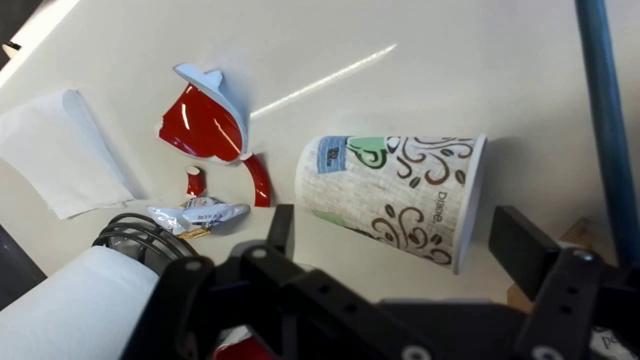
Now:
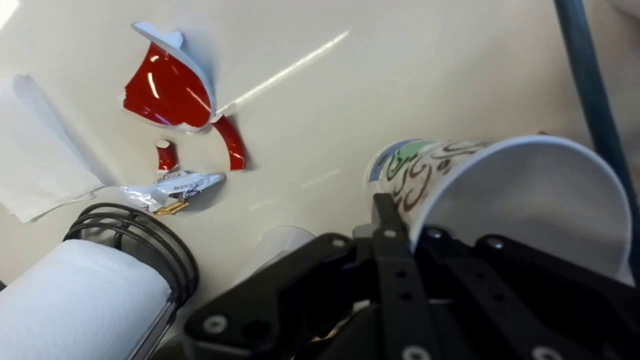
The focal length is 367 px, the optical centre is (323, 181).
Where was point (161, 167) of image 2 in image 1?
[189, 192]
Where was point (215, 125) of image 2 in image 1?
[244, 162]
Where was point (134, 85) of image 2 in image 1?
[170, 116]
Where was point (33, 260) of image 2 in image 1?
[66, 252]
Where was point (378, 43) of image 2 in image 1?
[415, 106]
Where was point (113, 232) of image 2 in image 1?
[138, 243]
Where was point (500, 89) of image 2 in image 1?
[540, 169]
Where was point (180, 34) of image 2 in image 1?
[220, 74]
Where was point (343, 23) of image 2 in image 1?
[381, 83]
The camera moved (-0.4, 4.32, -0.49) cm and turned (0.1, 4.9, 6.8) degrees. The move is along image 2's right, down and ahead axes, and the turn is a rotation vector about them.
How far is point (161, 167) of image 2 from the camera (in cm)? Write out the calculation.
In image 1: (189, 192)
Lens distortion: small
Without the rotation = (189, 192) rotated by (-0.1, -4.9, -6.8) degrees = (155, 211)
Shift in y = 211 - 167 = 44 px
Pixels from centre = 211 - 181 = 30 px
Depth = (focal length * move down - pixels from centre * move ahead) / shift = (367 * 4.32 - 30 * (-0.49)) / 44 = (1585.44 - (-14.7)) / 44 = 1600.14 / 44 = 36.4 cm
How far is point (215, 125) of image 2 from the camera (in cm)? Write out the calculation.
In image 1: (244, 162)
Lens distortion: small
Without the rotation = (244, 162) rotated by (-0.1, -4.9, -6.8) degrees = (209, 174)
Shift in y = 174 - 125 = 49 px
Pixels from centre = 174 - 181 = -7 px
Depth = (focal length * move down - pixels from centre * move ahead) / shift = (367 * 4.32 - (-7) * (-0.49)) / 49 = (1585.44 - 3.43) / 49 = 1582.01 / 49 = 32.3 cm
